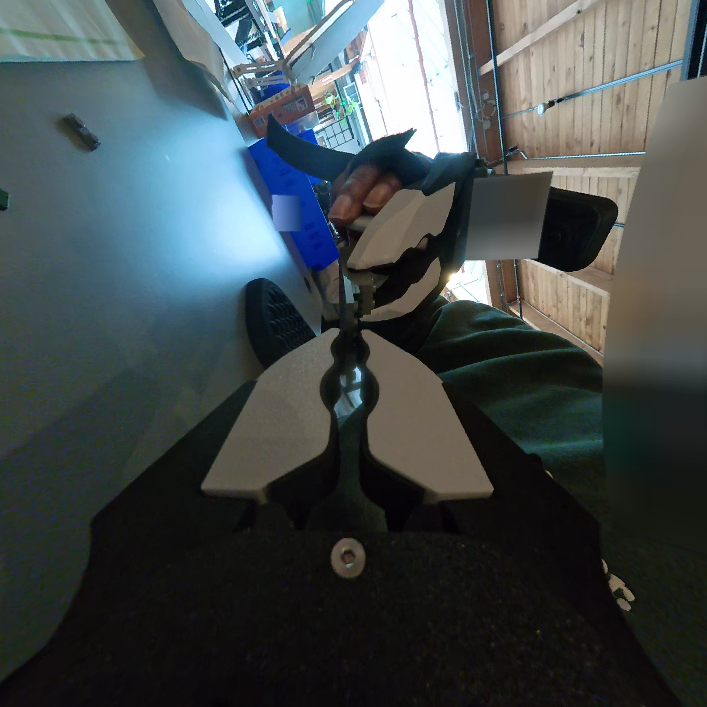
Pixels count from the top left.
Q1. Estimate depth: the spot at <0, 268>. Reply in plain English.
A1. In this image, the depth of the spot at <0, 268> is roughly 10.8 centimeters.

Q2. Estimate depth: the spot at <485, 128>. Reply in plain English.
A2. In this image, the depth of the spot at <485, 128> is roughly 428.1 centimeters.

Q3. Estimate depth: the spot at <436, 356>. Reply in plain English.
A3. In this image, the depth of the spot at <436, 356> is roughly 39.1 centimeters.

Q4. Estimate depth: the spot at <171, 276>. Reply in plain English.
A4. In this image, the depth of the spot at <171, 276> is roughly 19.9 centimeters.

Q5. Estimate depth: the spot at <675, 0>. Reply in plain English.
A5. In this image, the depth of the spot at <675, 0> is roughly 206.4 centimeters.

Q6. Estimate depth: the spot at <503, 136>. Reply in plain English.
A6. In this image, the depth of the spot at <503, 136> is roughly 401.0 centimeters.

